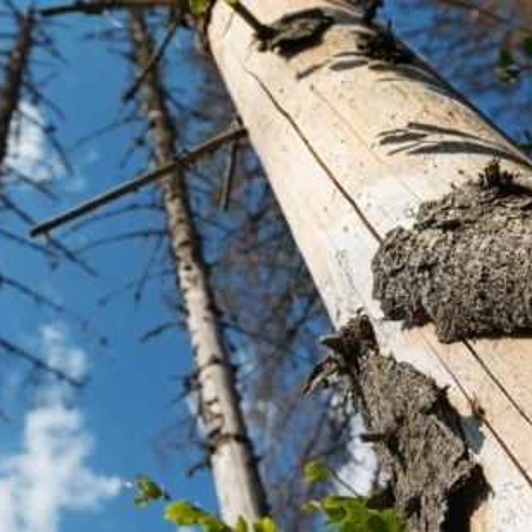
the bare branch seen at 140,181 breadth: 1.6 cm.
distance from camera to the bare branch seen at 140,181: 169.3 cm.
